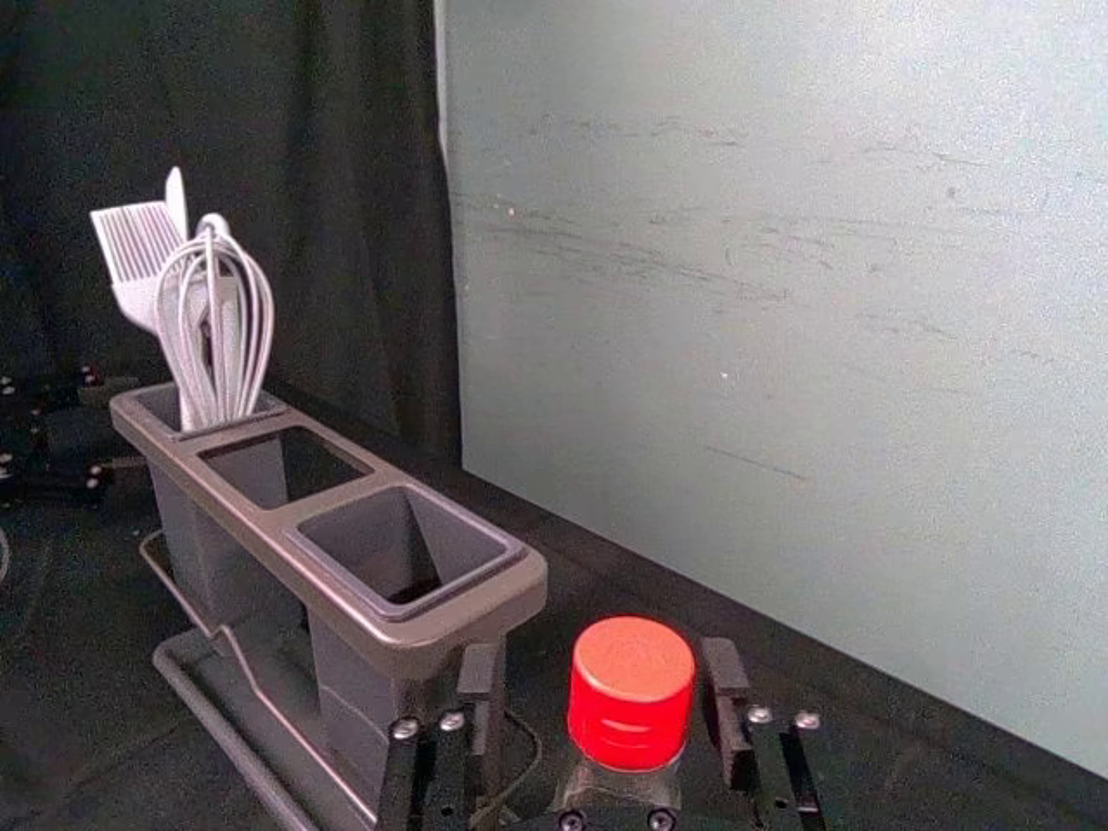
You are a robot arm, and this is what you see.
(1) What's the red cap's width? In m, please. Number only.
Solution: 0.028
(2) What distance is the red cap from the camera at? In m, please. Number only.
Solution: 0.157
